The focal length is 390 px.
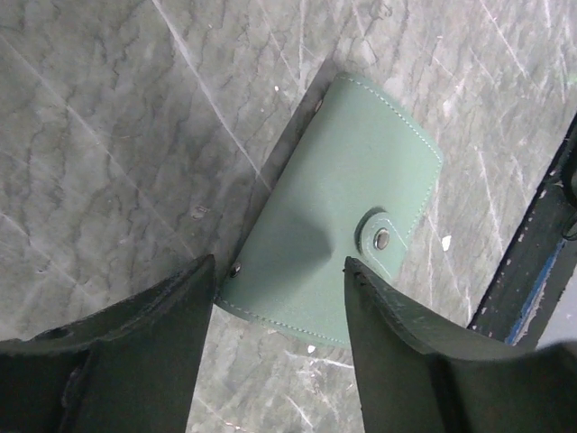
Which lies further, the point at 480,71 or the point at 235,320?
the point at 480,71

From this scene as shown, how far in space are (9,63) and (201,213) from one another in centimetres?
7.2

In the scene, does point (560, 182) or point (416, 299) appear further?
point (560, 182)

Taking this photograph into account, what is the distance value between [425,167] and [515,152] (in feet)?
0.38

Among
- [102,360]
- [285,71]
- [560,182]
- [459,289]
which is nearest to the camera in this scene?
[102,360]

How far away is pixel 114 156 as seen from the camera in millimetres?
126

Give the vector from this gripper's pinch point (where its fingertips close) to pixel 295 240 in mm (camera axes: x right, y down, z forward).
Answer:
(7, -9, 1)

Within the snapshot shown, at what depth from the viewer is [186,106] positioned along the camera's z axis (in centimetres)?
13.4

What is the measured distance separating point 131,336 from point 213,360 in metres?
0.10

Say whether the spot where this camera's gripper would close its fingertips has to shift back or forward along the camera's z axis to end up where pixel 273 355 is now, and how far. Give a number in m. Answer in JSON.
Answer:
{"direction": "forward", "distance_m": 0.035}

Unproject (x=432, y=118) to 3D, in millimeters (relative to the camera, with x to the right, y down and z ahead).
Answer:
(76, -52, 204)

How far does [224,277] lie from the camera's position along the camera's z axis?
157 mm

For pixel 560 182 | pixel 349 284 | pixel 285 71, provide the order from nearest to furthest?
pixel 349 284, pixel 285 71, pixel 560 182

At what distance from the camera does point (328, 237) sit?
0.519 feet

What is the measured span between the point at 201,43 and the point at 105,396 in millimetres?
111

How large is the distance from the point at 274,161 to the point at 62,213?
7.8 cm

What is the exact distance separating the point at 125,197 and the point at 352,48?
110 millimetres

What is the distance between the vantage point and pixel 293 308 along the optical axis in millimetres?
156

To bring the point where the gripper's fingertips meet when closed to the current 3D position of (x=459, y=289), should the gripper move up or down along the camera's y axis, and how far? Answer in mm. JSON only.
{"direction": "down", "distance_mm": 30}

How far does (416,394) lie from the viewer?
6.1 centimetres

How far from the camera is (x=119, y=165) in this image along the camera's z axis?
127mm

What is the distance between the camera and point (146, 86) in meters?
0.13

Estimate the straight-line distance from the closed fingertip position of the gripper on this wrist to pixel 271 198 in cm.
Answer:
2.6

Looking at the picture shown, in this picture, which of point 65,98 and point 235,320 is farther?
point 235,320

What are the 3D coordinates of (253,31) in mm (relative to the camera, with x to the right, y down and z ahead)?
(-13, -67, 141)

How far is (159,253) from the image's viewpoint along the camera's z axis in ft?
0.47

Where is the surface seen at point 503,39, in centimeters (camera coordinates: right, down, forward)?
(12.4, -10.2, 22.1)
